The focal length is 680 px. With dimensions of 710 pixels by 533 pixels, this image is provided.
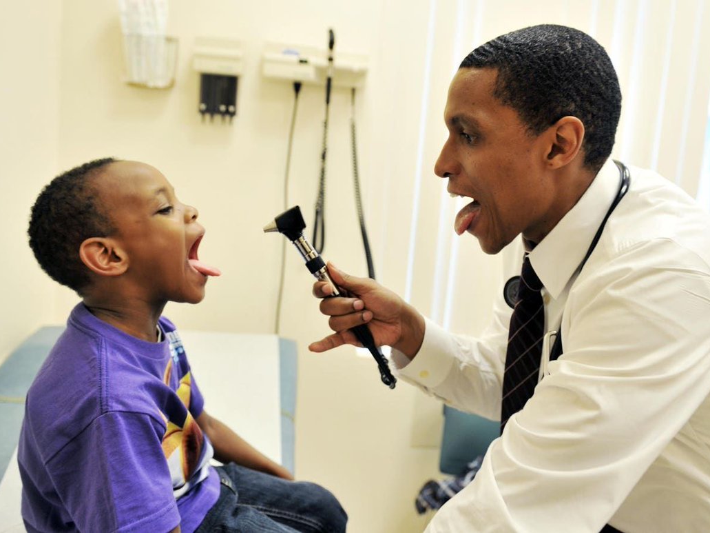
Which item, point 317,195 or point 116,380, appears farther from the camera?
point 317,195

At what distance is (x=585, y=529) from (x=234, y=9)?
1.88 meters

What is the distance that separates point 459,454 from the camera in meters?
2.31

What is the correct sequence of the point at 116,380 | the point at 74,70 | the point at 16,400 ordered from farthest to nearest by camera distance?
the point at 74,70 → the point at 16,400 → the point at 116,380

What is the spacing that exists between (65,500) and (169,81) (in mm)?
1548

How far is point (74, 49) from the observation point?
7.09 feet

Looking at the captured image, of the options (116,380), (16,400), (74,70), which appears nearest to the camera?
(116,380)

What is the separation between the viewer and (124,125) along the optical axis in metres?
2.21

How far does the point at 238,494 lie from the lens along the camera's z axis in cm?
133

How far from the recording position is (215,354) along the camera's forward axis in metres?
2.01

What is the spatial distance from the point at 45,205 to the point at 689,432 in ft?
3.51

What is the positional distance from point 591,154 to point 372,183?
1.22 m

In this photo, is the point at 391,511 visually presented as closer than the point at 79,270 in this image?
No

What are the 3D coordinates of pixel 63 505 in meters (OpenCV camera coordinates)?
(-0.42, 0.35, 1.00)

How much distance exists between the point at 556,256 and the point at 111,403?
29.7 inches

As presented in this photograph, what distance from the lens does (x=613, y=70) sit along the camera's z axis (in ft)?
3.73

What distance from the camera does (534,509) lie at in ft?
2.95

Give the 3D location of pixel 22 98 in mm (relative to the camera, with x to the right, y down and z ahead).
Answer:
(-882, -444, 1836)

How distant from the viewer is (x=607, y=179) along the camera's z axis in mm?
1168

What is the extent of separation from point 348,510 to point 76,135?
5.27 feet

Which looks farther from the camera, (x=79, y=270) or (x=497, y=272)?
(x=497, y=272)

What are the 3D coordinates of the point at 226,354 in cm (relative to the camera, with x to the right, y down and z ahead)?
(-38, 26, 202)

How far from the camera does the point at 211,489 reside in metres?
1.23
